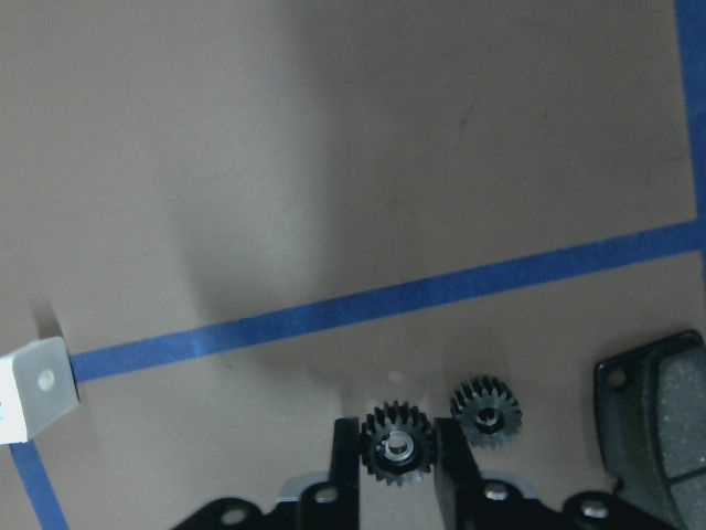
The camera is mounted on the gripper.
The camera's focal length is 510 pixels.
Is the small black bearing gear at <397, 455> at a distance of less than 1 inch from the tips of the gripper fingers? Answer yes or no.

yes

